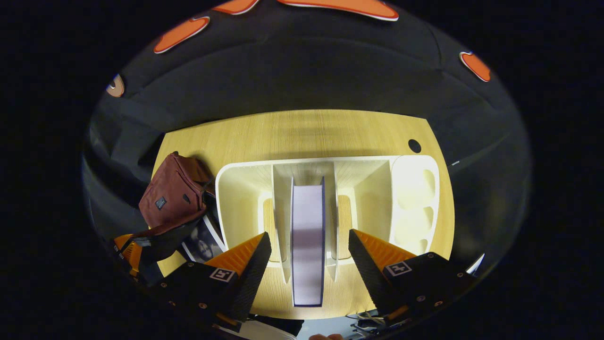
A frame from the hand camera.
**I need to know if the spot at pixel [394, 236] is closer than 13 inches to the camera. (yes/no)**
Yes

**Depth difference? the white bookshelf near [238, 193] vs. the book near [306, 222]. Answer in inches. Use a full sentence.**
The range offset of the white bookshelf near [238, 193] beyond the book near [306, 222] is 5.8 inches.

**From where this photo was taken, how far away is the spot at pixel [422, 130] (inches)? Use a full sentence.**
The camera's distance to the spot at pixel [422, 130] comes out to 15.9 inches.

